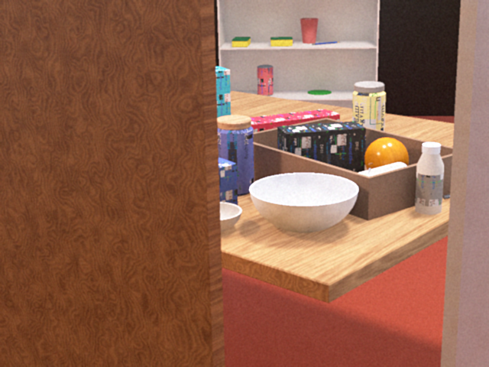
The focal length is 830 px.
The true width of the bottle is 4cm.
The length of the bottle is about 12cm.
